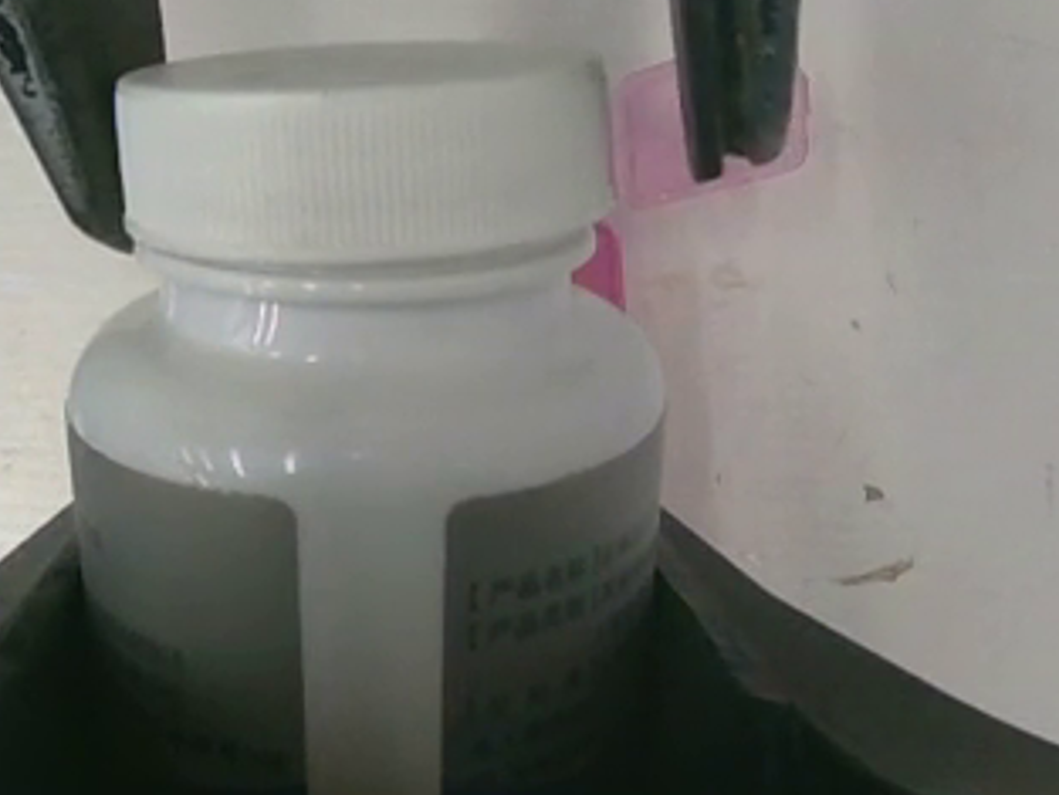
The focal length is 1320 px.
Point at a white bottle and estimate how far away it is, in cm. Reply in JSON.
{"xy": [370, 444], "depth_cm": 9.2}
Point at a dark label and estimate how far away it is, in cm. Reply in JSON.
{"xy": [553, 563], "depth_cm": 9.7}
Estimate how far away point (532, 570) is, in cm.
9.6
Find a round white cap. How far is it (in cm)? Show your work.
Pixel: (407, 150)
Opposite edges: (123, 161), (607, 147)
Apparent size = √((607 - 123)² + (161 - 147)²) = 484 px
Actual size ≈ 3.6 cm
Depth = focal length · actual size / apparent size = 1320 · 3.6 / 484 = 9.8 cm
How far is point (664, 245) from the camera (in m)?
0.280
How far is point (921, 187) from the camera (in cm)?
28.0
